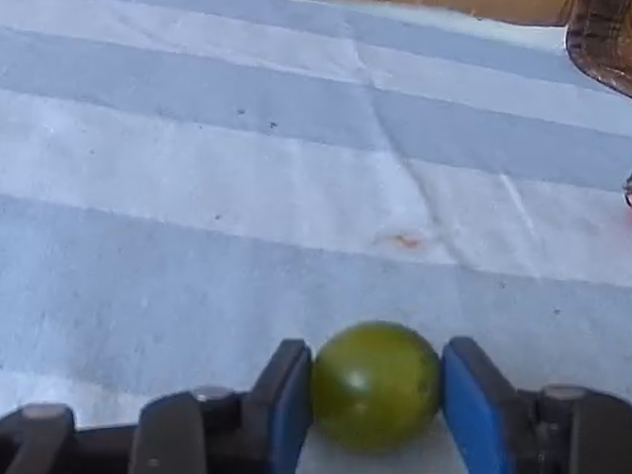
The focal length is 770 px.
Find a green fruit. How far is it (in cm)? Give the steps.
Pixel: (371, 371)
Endpoints: (374, 322), (374, 451)
Size in pixels = 451 - 322 = 129 px
Actual size ≈ 2.6 cm
Distance = focal length × actual size / size in pixels = 770 × 2.6 / 129 = 15.5 cm
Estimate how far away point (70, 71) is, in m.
0.271
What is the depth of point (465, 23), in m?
0.458
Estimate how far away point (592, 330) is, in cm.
21.6
